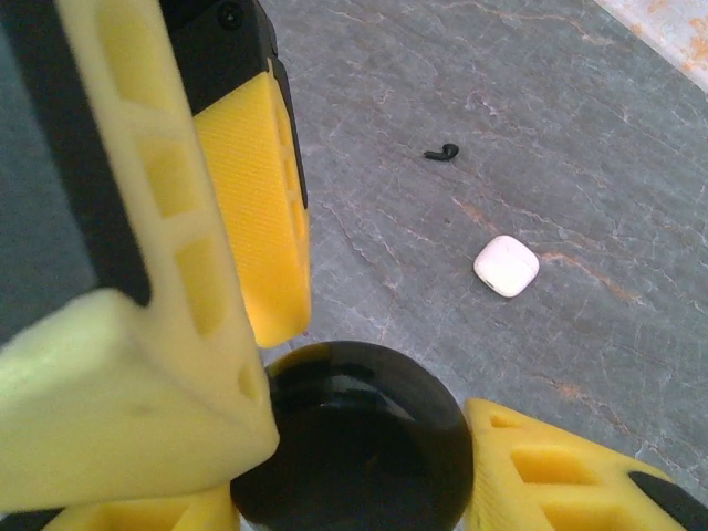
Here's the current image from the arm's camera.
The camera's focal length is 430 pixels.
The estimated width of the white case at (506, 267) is 0.04 m.
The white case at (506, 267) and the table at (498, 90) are 0.21 m apart.
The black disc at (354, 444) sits 0.07 m from the camera.
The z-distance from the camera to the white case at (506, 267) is 0.35 m.
